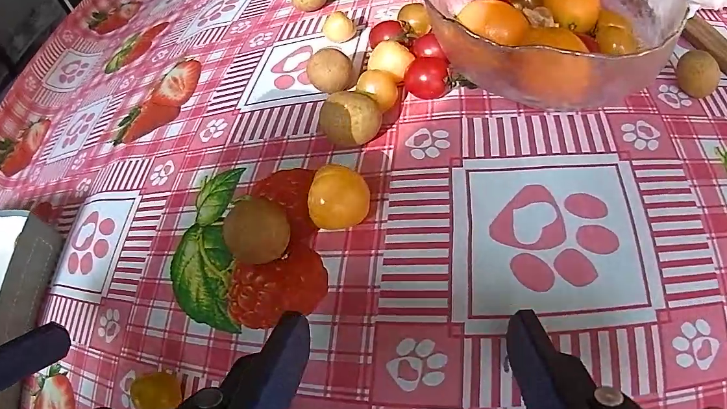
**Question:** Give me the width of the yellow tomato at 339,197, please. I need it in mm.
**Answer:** Probably around 24 mm.

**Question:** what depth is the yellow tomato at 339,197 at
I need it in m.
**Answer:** Depth: 0.143 m.

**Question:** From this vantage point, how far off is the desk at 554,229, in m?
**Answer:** Around 0.140 m.

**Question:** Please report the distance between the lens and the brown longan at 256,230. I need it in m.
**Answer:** Around 0.142 m.

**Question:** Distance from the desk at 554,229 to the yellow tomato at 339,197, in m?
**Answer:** 0.079 m or so.

